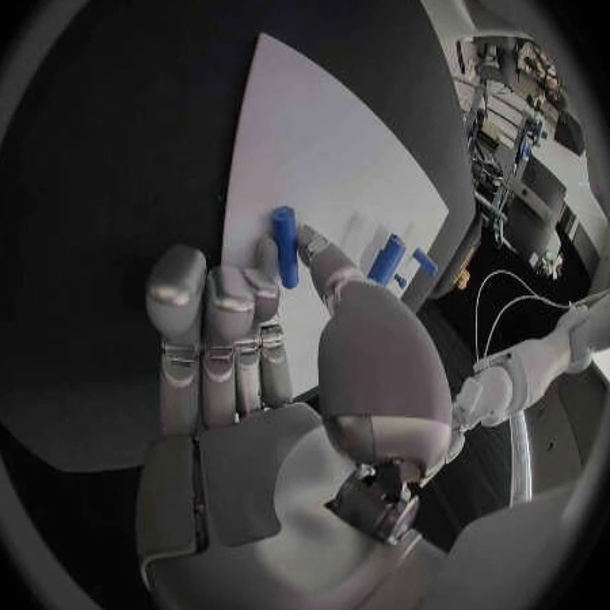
viewer distance to point (214,124) = 64 mm
the board located at (339,138) camera depth = 99 mm
the small blue peg located at (285,244) distance to camera = 115 mm
distance from camera to point (267,179) = 94 mm
less depth (point (316,335) vs point (220,187)) = point (220,187)
point (346,134)/point (301,344) closer to camera = point (346,134)
